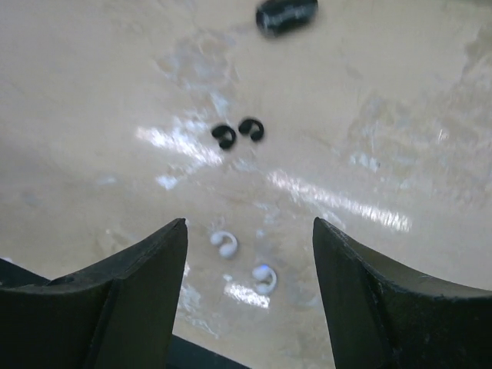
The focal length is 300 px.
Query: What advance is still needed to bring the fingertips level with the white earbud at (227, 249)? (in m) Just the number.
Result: 0.059
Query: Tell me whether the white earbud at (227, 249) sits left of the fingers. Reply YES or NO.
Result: YES
